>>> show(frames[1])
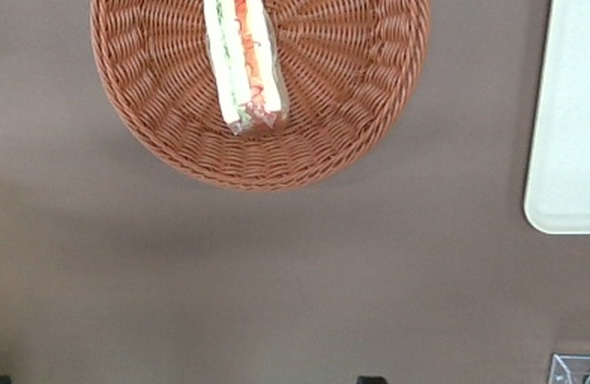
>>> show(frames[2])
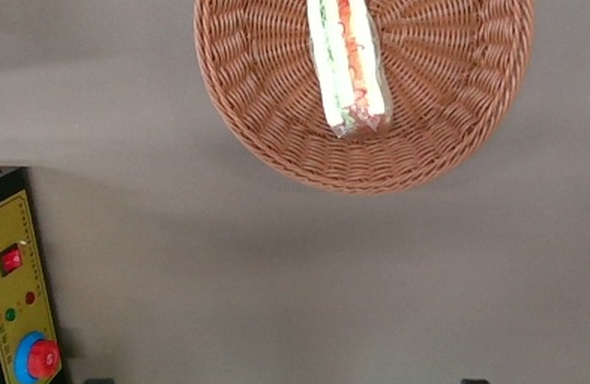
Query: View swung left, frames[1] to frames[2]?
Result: yes
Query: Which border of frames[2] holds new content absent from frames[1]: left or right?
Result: left
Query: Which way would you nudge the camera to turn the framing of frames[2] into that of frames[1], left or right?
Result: right
